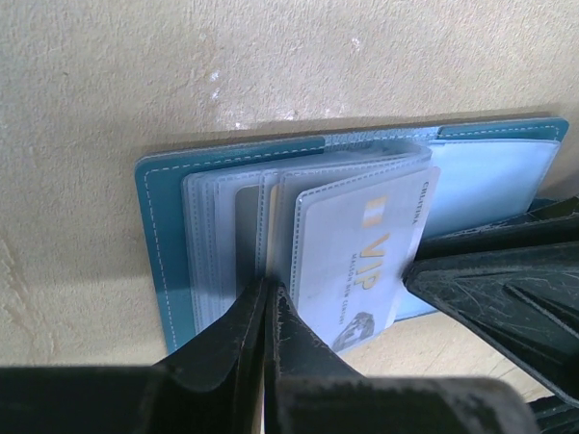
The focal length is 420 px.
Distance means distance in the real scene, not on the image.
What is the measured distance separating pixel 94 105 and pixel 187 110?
2.4 centimetres

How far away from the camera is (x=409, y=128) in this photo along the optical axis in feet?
0.471

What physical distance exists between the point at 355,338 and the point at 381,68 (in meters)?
0.110

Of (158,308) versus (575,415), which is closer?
(158,308)

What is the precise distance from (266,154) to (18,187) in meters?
0.070

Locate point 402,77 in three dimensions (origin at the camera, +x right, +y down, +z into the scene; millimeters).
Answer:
(36, -45, 133)

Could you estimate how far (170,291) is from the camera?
14.7 cm

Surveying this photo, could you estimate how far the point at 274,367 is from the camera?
7.3 centimetres

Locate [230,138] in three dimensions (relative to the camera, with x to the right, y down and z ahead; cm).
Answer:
(-1.8, -2.4, 12.6)

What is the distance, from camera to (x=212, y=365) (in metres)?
0.074

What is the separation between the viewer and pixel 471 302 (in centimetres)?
15.8

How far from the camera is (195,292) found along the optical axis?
0.149 meters

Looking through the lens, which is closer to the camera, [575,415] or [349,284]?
[349,284]

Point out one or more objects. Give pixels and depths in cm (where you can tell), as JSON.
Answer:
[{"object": "clear sleeves", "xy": [212, 231]}, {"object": "silvery card", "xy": [354, 260], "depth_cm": 14.9}]

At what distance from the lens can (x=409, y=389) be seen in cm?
3.2

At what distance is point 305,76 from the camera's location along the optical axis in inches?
4.81

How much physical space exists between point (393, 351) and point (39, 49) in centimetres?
21.0

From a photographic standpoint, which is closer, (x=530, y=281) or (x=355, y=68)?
(x=355, y=68)
